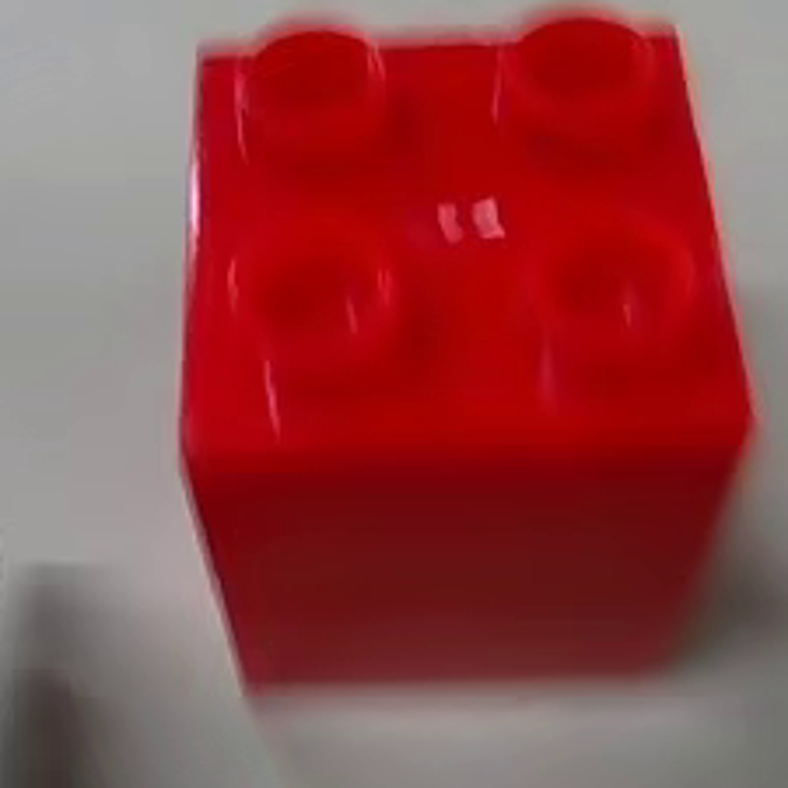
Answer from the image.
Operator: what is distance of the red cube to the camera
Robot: 80 mm
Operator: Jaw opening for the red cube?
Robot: 32 mm
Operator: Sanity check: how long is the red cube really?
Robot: 45 mm
